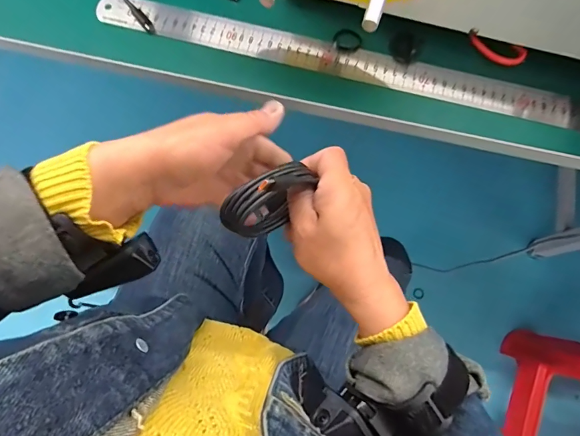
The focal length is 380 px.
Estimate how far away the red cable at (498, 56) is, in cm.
37.6
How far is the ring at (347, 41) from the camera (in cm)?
38.3
